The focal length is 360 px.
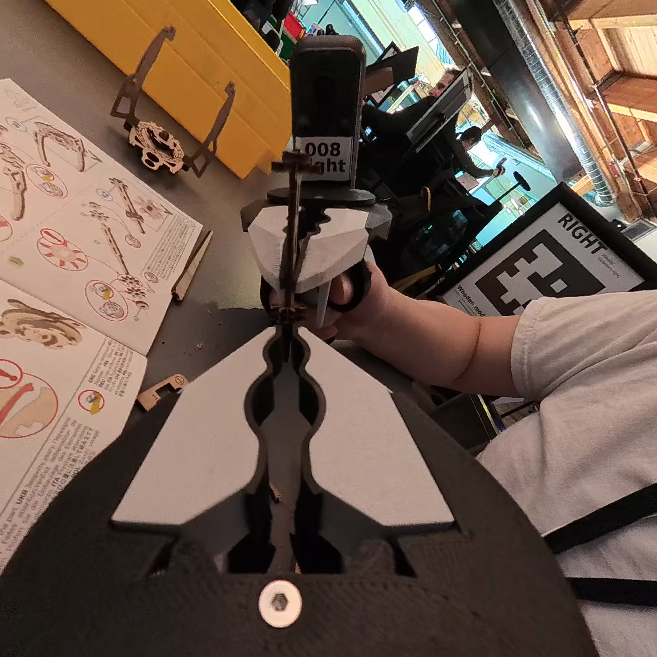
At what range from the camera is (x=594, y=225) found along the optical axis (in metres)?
0.723

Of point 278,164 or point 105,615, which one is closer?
point 105,615

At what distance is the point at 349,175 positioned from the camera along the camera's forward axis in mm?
269

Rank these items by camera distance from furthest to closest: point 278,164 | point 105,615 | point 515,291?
point 515,291
point 278,164
point 105,615

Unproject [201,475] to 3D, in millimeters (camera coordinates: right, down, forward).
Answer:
(-26, 30, 68)

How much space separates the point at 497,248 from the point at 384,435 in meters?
0.822

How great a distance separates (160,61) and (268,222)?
0.944 feet

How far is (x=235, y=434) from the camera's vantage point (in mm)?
79

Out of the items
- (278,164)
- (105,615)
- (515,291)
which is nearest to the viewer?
(105,615)

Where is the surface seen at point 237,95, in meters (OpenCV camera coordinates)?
(-0.093, -0.229, 0.367)

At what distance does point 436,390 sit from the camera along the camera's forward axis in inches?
90.35

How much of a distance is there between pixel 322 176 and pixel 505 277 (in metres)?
0.637

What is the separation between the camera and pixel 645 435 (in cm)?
29.2

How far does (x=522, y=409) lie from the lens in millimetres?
1914

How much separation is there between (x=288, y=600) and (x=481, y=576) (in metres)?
0.031

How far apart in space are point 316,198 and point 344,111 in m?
0.059

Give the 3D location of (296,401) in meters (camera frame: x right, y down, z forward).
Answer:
(-0.024, 0.050, 0.240)

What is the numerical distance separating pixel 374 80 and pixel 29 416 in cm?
133.2

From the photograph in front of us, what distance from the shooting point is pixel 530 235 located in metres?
0.784

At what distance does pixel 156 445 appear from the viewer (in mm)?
74

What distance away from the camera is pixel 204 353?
20.2cm

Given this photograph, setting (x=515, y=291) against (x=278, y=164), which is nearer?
(x=278, y=164)
